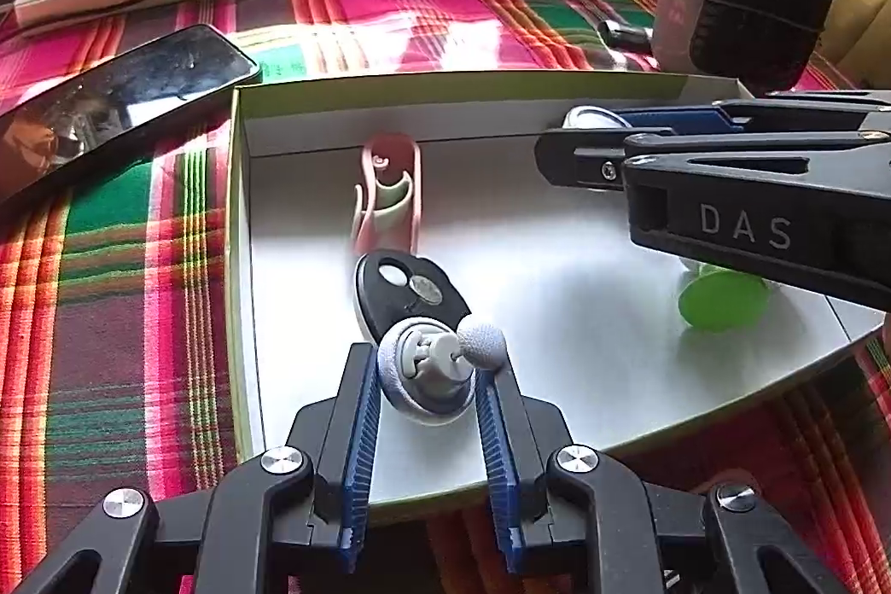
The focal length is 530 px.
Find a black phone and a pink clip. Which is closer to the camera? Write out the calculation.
Black phone: pixel (105, 113), depth ≈ 20.3 cm
Pink clip: pixel (389, 194), depth ≈ 18.0 cm
Compare the depths: 18.0 < 20.3
Closer to the camera: pink clip
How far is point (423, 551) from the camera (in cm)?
12.0
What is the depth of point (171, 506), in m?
0.07
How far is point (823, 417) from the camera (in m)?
0.15
